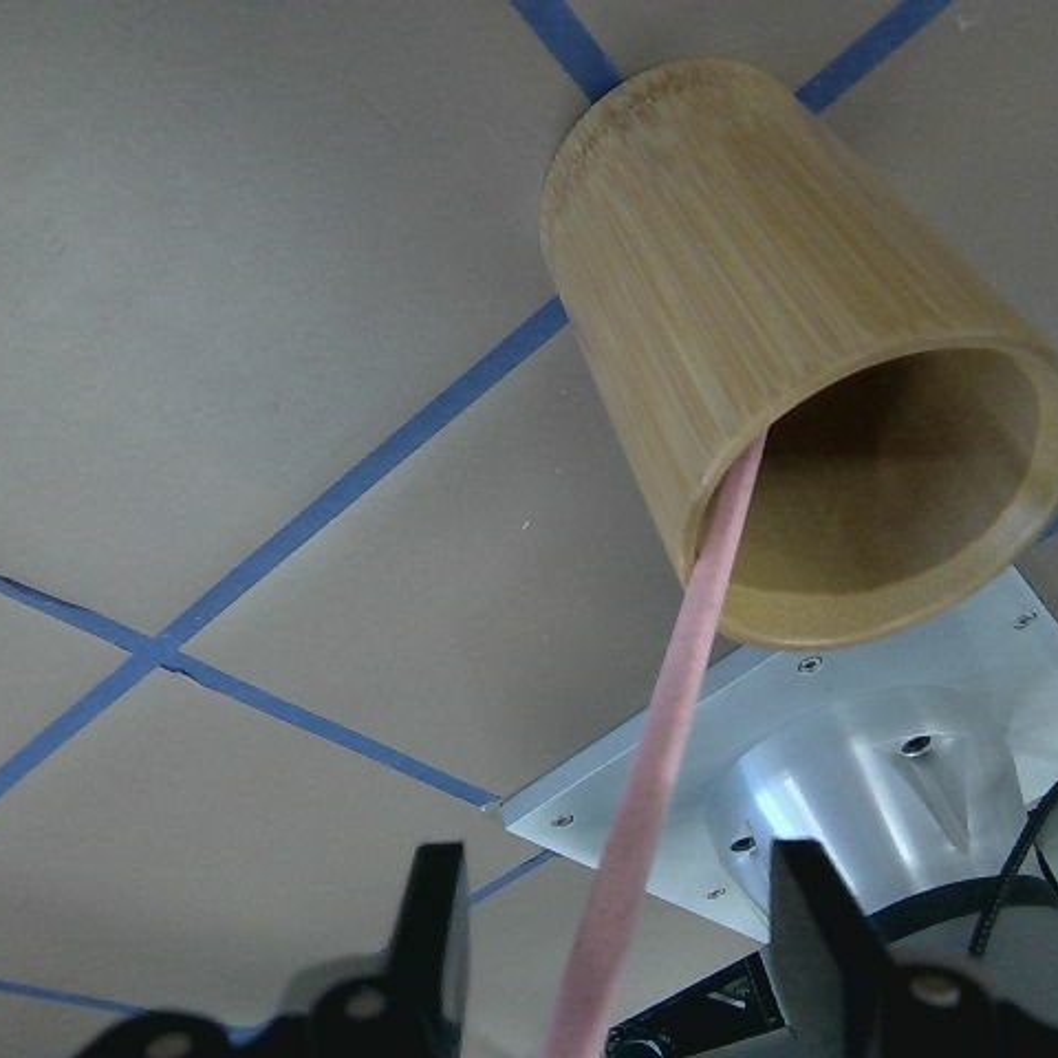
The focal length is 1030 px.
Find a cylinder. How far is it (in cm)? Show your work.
Location: (750, 285)
Edges: (644, 492), (918, 218)
Span in pixels = √((918 − 644)² + (492 − 218)²) = 387 px
Real span ≈ 7.5 cm
Distance = focal length × real span / span in pixels = 1030 × 7.5 / 387 = 20.0 cm
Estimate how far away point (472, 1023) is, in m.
0.66
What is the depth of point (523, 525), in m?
0.36
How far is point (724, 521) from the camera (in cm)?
18.6
